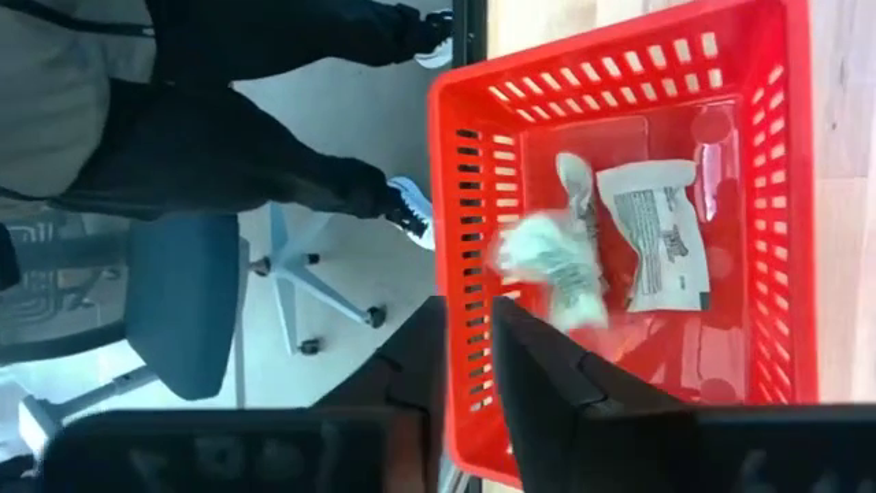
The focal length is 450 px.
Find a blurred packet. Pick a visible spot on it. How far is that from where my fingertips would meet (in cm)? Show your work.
Where the fingertips would meet: pixel (478, 319), depth ~ 10.9 cm
Blurred packet: pixel (548, 266), depth ~ 19.1 cm
Ahead = object depth - fingertip depth = 19.1 - 10.9 = 8.2 cm
Right of the fingertips ~ 3.8 cm
Down from the fingertips ~ -0.9 cm
Distance = sqrt(ahead**2 + right**2 + down**2) = sqrt(8.2**2 + 3.8**2 + (-0.9)**2) = 9.1 cm
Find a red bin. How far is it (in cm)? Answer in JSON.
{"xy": [452, 178], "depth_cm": 17.3}
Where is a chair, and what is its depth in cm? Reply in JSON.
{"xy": [185, 301], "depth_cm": 105.4}
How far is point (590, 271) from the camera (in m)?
0.18
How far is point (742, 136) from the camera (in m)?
0.16
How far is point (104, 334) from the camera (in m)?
1.25
